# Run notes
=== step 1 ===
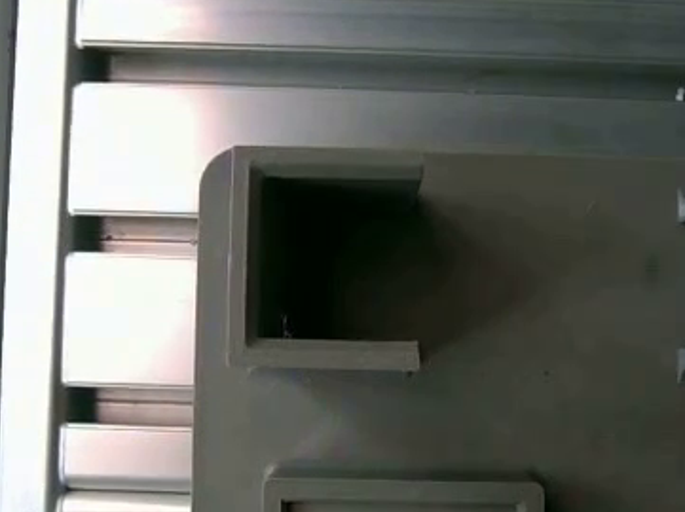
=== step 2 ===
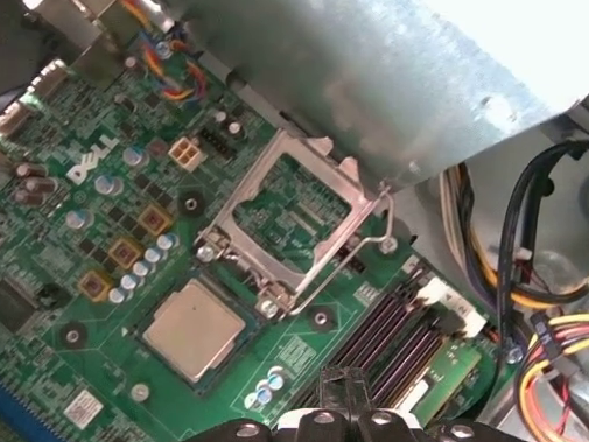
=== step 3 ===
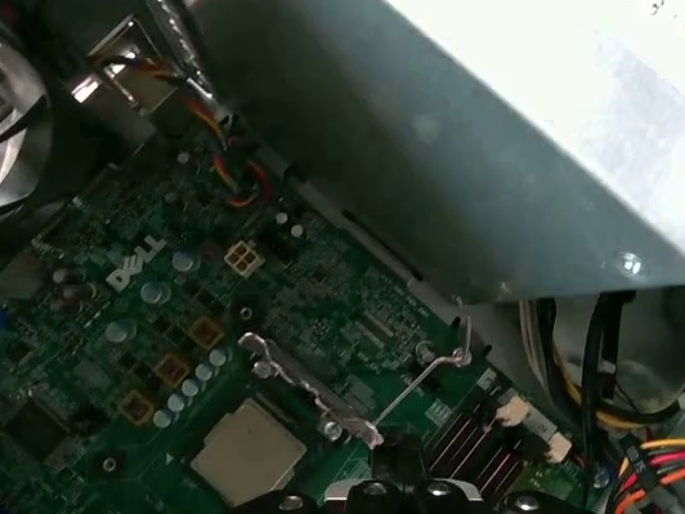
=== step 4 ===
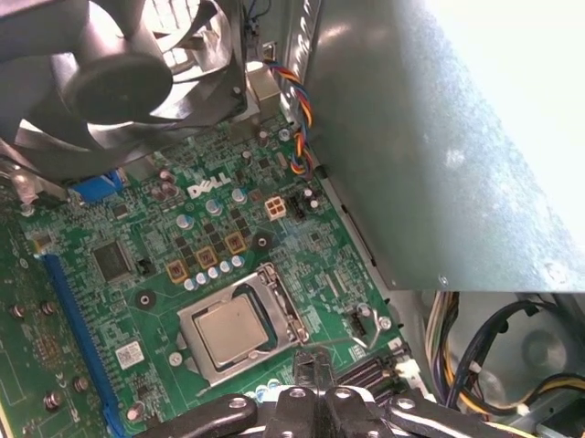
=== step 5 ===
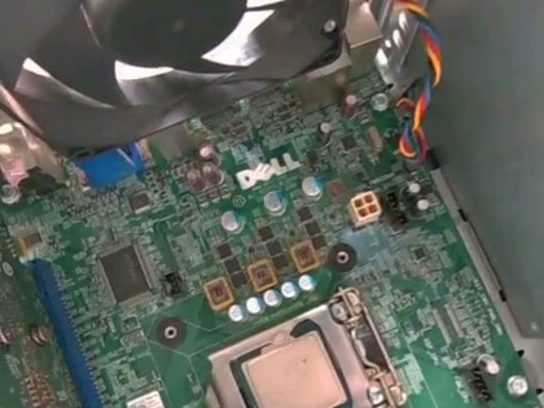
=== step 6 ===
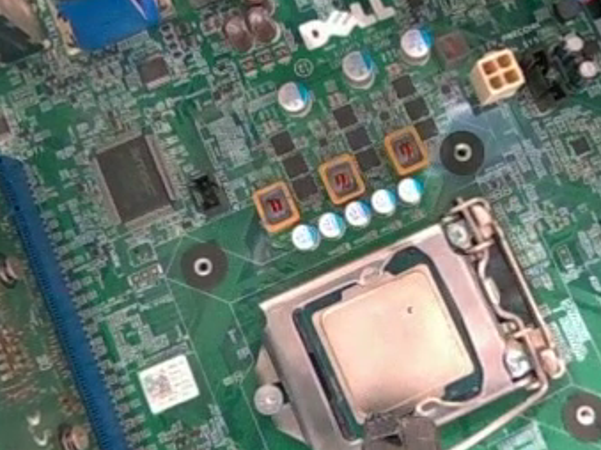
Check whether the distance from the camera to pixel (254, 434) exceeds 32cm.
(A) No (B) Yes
A
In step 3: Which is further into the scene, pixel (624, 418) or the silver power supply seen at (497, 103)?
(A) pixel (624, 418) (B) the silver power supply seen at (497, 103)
A
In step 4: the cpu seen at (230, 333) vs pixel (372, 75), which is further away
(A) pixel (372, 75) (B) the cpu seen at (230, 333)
B
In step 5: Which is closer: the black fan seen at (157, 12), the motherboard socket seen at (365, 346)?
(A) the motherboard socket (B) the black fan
B
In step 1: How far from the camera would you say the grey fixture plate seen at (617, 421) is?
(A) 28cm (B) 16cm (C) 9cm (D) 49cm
B
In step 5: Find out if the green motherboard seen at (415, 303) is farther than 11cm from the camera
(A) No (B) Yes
B
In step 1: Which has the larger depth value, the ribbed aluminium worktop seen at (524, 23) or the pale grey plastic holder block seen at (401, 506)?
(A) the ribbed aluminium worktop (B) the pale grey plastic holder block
A
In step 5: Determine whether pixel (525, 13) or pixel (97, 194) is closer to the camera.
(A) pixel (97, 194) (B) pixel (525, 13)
B
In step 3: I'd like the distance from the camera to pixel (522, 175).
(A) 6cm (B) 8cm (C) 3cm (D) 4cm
B
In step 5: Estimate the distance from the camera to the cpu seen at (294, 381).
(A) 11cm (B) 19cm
B
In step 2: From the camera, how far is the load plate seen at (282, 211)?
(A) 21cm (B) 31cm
A
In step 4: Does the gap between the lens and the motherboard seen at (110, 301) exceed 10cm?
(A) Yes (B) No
A
